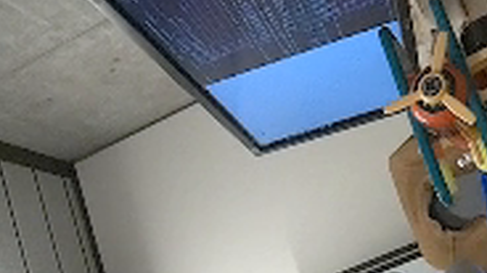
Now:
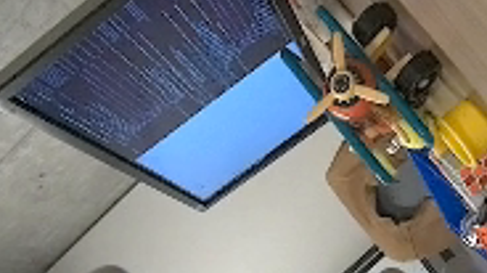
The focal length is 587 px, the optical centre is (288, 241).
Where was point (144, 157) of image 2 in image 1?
[214, 86]
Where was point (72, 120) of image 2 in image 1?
[153, 29]
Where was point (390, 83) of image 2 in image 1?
[482, 102]
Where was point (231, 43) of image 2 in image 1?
[333, 3]
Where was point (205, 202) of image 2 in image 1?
[261, 147]
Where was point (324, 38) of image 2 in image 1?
[430, 27]
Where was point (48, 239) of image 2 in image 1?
[106, 123]
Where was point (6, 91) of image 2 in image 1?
out of view
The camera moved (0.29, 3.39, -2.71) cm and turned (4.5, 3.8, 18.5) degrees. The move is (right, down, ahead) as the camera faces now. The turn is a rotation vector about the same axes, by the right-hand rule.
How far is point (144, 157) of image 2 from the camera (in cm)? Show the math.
Match in image 1: (214, 86)
Lens distortion: small, but non-square pixels can throw off triangulation
Estimated depth ≈ 101.1 cm
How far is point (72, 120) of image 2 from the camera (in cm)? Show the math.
Match in image 1: (153, 29)
Lens distortion: small, but non-square pixels can throw off triangulation
Estimated depth ≈ 82.8 cm
